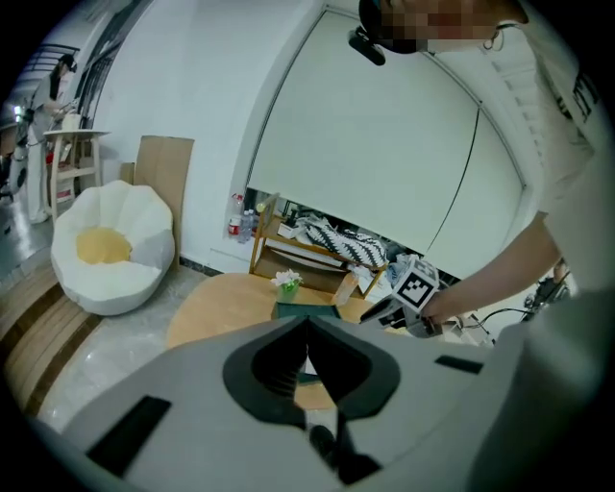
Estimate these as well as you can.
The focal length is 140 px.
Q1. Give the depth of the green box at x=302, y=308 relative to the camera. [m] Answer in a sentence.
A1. From the viewpoint of this photo, the green box at x=302, y=308 is 0.50 m away.

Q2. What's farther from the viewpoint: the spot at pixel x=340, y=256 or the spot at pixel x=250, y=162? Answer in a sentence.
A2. Of the spot at pixel x=340, y=256 and the spot at pixel x=250, y=162, the one with the larger depth is the spot at pixel x=250, y=162.

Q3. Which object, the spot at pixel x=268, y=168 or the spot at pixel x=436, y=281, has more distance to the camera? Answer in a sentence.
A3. Looking at the spot at pixel x=268, y=168 and the spot at pixel x=436, y=281, the one further back is the spot at pixel x=268, y=168.

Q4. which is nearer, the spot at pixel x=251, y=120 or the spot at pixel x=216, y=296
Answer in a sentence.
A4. Out of the spot at pixel x=251, y=120 and the spot at pixel x=216, y=296, closest to the camera is the spot at pixel x=216, y=296.

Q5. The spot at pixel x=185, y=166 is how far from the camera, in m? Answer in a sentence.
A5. Looking through the camera, the spot at pixel x=185, y=166 is about 0.73 m away.

